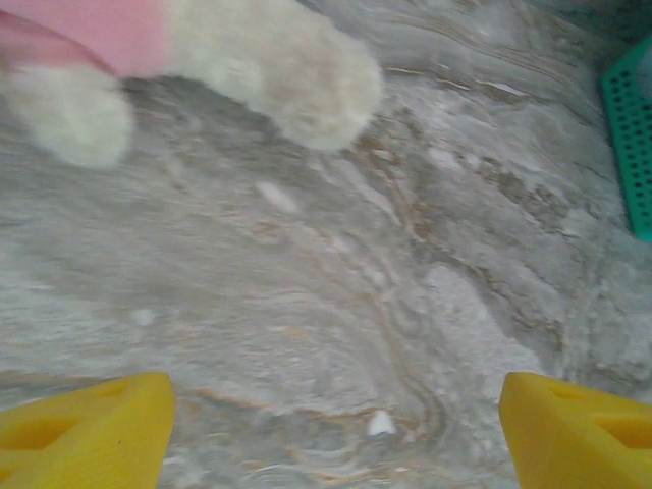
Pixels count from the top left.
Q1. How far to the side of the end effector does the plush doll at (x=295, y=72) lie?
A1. left: 2.1 centimetres

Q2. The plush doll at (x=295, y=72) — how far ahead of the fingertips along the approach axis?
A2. ~15.5 centimetres

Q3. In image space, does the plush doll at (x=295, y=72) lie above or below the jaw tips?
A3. above

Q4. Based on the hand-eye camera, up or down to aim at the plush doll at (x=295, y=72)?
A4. up

